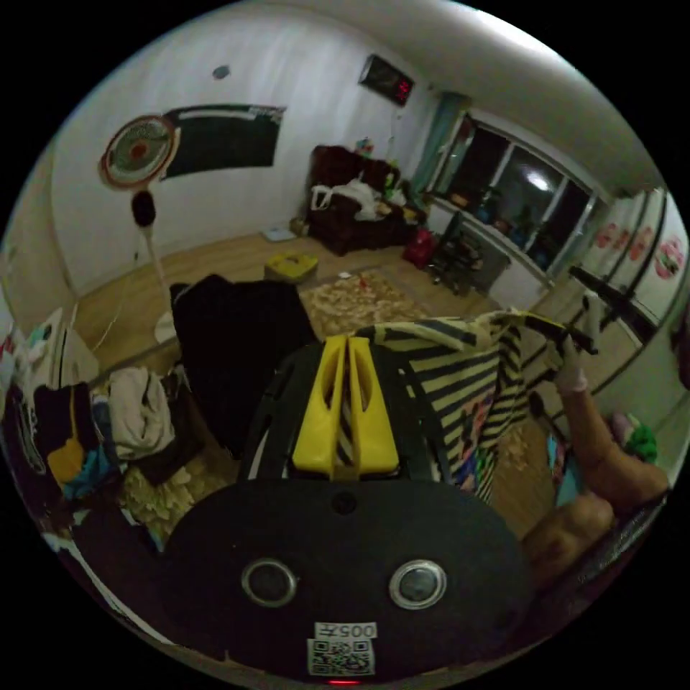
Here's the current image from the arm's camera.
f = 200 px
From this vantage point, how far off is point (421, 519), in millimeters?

42 mm

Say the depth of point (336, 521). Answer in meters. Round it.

0.04 m

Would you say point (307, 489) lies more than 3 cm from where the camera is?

yes

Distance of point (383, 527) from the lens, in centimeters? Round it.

4 cm

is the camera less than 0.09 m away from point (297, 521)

yes

